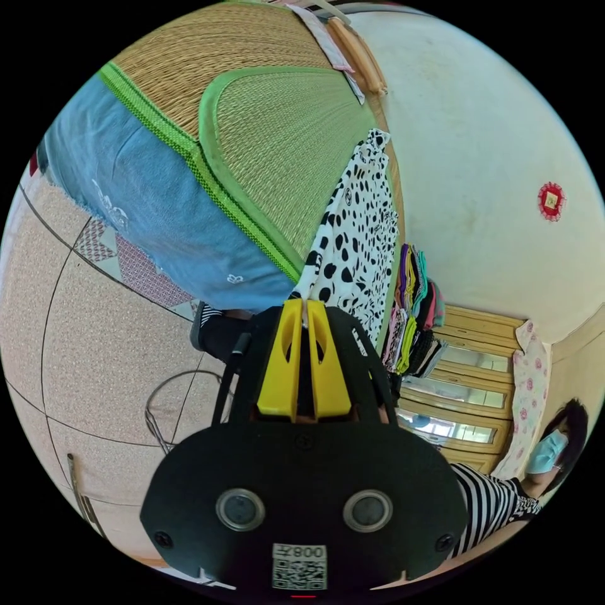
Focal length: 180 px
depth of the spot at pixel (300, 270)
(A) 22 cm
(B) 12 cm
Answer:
A
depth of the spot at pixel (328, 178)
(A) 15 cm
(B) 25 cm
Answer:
B
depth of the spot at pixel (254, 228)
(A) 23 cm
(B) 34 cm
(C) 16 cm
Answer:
C
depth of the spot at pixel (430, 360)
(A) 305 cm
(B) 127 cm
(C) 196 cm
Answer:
B
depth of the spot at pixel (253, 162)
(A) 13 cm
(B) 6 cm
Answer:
A
